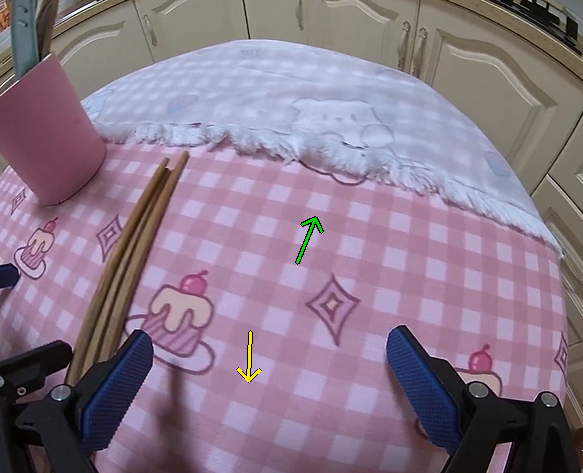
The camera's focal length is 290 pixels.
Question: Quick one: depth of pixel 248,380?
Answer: Around 4.7 inches

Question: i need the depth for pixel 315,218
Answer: Around 6.5 inches

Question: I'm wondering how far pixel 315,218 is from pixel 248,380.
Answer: Around 3.7 inches

